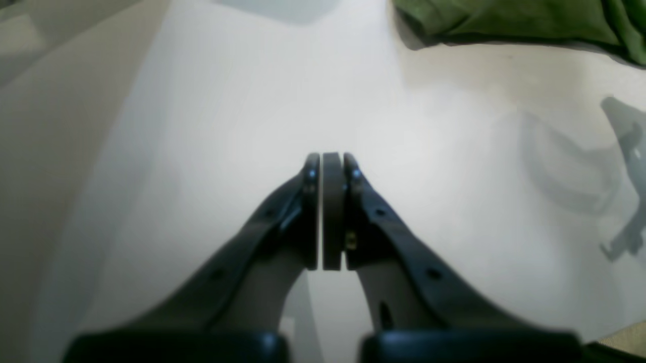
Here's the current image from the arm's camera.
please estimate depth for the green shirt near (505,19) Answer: 217 millimetres
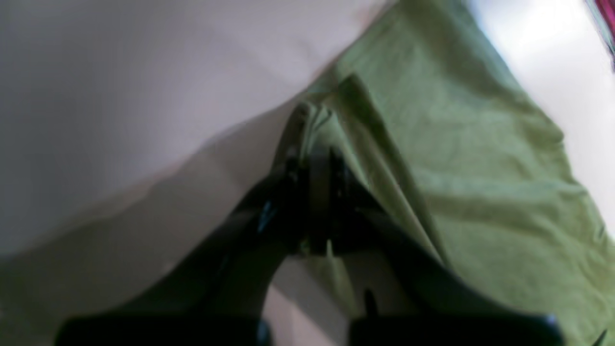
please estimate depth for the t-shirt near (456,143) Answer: 228 millimetres
